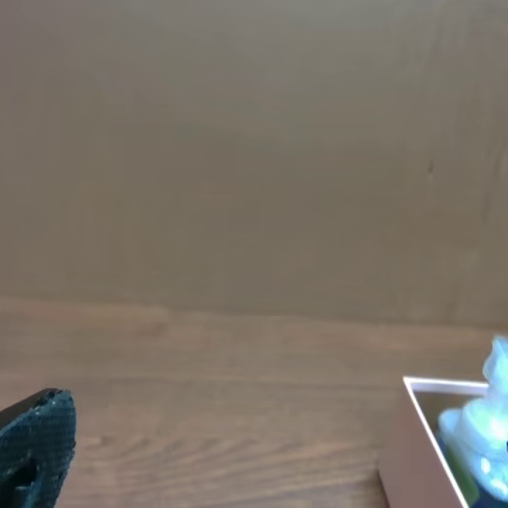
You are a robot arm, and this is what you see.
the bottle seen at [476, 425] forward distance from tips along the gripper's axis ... 15.7 cm.
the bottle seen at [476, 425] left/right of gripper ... Right.
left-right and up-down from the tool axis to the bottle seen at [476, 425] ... Right 12.7 cm; down 16.8 cm.
